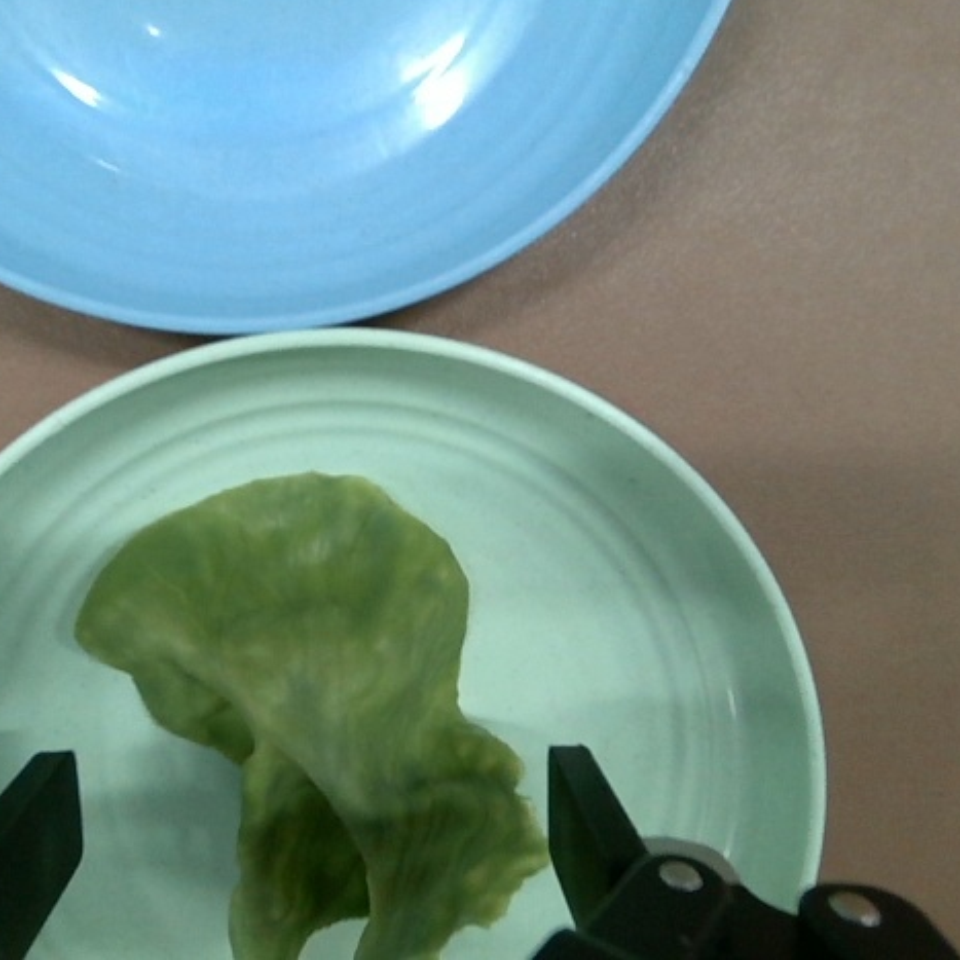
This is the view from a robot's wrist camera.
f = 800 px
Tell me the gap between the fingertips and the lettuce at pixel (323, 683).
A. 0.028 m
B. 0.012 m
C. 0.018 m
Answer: A
